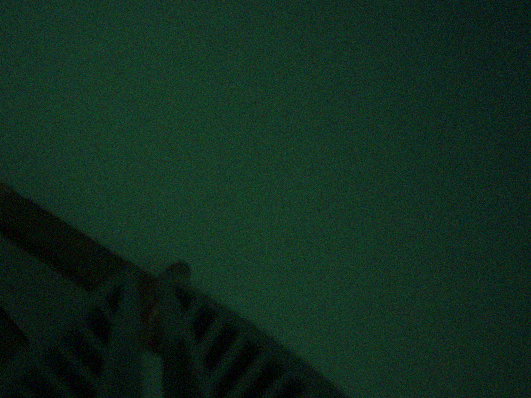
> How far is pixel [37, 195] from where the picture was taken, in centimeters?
around 18.9 cm
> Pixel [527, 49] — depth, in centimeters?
around 19.1 cm
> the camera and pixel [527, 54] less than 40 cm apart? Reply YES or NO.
YES
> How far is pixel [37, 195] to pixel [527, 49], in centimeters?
around 26.0 cm
